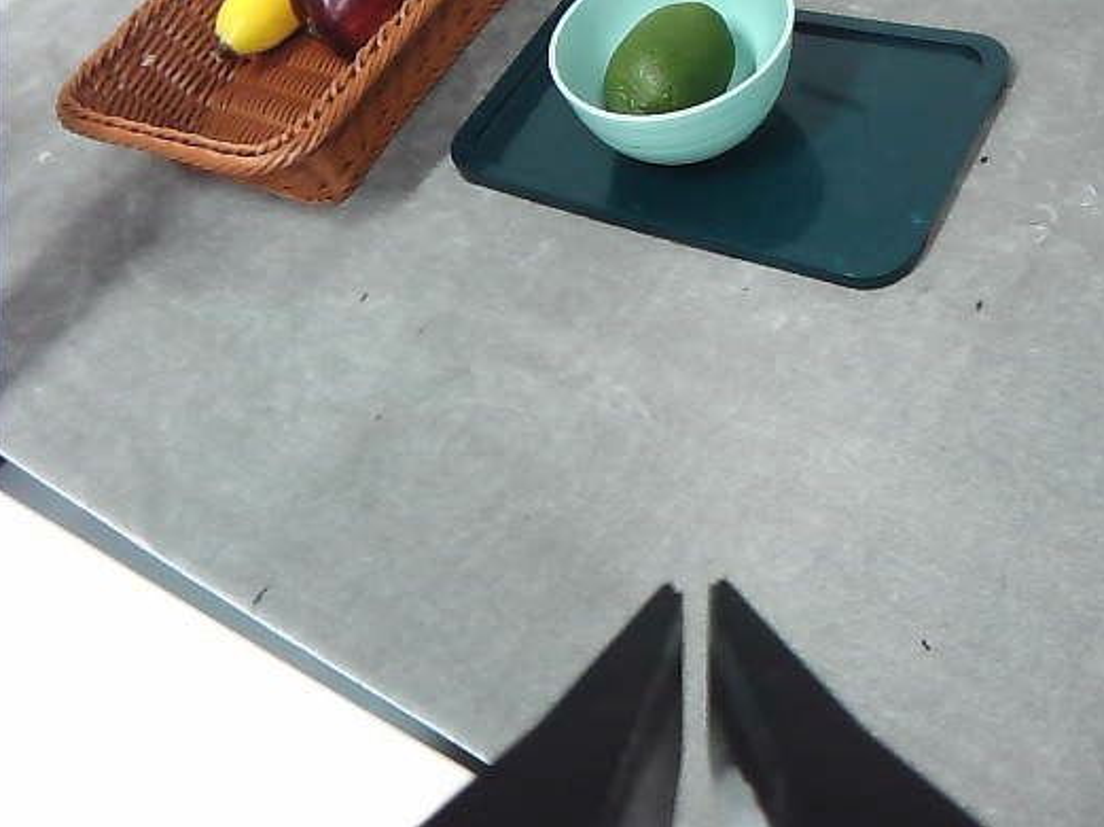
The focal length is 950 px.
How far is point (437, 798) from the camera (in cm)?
34.6
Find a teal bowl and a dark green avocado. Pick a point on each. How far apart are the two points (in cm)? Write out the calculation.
Teal bowl: at (670, 126), depth ≈ 42.8 cm
Dark green avocado: at (670, 58), depth ≈ 44.6 cm
Gap in the image plane ≈ 3.6 cm
Depth gap = 44.6 - 42.8 = 1.8 cm
Straight-line distance = √(gap in the image plane² + depth gap²) = √(3.6² + 1.8²) = 4.0 cm
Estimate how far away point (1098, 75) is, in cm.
46.6
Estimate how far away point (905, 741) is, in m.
0.323
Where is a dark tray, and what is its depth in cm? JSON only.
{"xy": [865, 157], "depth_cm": 46.4}
